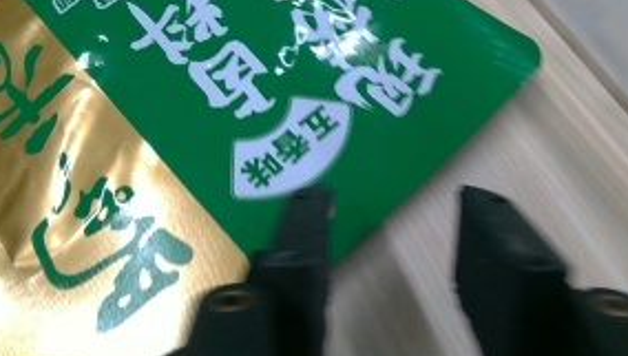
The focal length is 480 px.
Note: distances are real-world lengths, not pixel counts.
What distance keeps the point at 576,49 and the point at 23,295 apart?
17.8 cm

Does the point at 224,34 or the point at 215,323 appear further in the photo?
the point at 224,34

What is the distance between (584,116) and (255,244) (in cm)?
10.8

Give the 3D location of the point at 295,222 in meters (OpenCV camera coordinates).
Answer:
(-0.003, 0.008, 0.085)

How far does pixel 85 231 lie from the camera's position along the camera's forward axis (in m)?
0.128

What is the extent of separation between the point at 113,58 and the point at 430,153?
0.095m

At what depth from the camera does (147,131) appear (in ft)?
0.446

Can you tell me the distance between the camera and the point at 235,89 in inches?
5.50

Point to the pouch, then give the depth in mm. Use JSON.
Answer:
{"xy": [244, 67], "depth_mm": 142}

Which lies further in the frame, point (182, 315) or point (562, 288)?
point (182, 315)

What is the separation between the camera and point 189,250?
0.415 ft

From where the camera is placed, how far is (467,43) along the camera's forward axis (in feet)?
0.488

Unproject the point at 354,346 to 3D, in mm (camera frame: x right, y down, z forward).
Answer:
(11, 43, 121)

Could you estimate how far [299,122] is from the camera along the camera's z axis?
137 millimetres

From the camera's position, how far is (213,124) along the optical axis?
0.137 meters

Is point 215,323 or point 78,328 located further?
point 78,328

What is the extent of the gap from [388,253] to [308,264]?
2.49 inches

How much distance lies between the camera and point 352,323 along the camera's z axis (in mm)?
123
